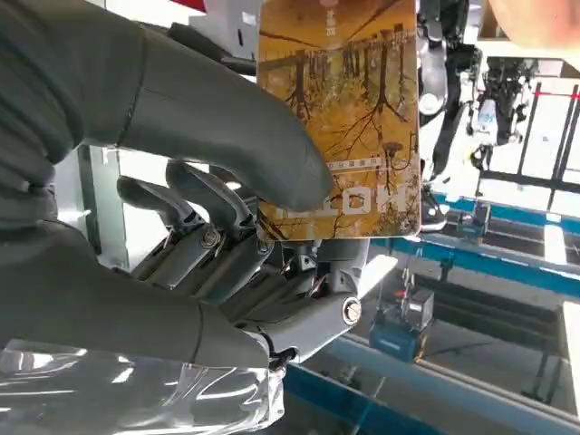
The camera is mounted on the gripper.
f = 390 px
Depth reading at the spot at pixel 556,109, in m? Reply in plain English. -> I'd say 6.22 m.
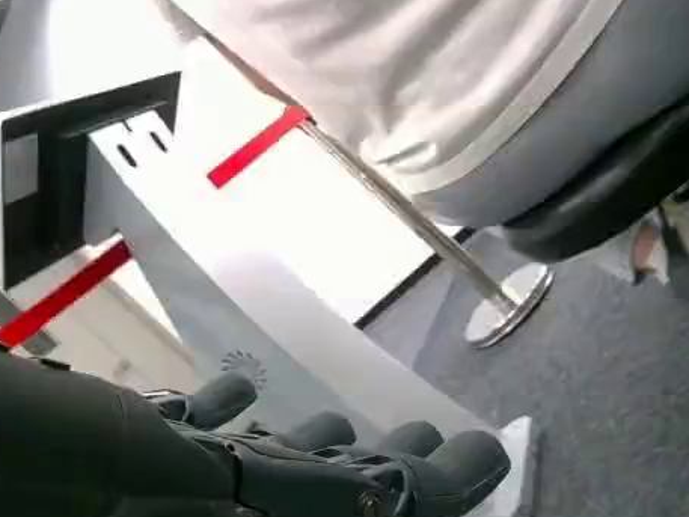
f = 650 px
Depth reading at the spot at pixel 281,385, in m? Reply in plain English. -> I'd say 1.28 m.
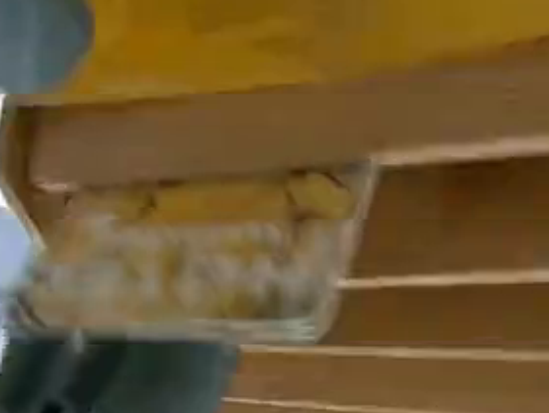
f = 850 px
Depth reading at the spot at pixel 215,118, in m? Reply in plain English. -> I'd say 0.15 m.
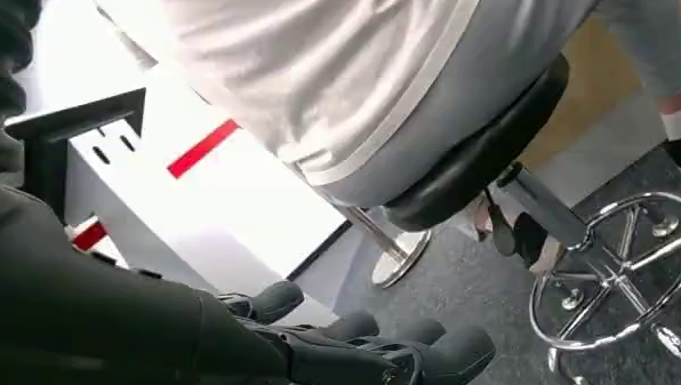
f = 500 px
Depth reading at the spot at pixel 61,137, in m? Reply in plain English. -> I'd say 1.22 m.
